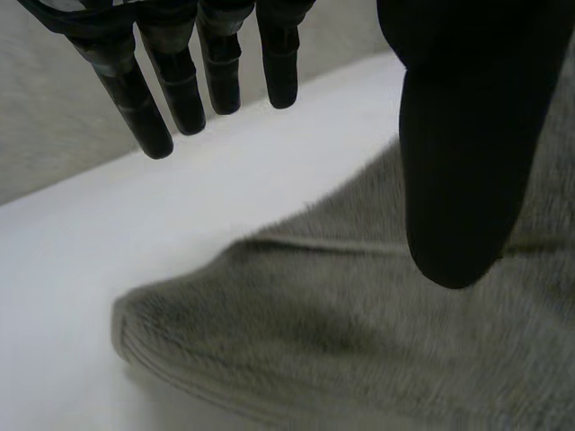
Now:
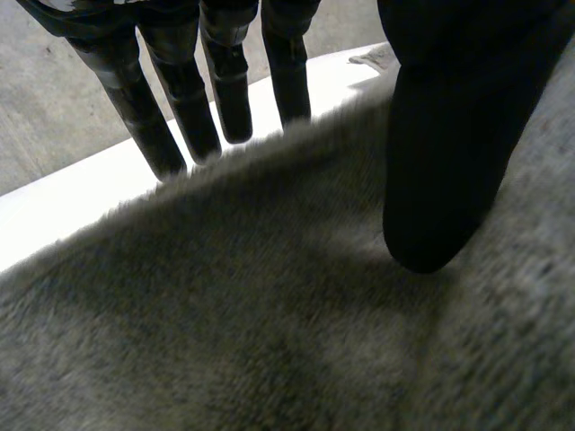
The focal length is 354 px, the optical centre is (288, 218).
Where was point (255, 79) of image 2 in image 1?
[322, 73]
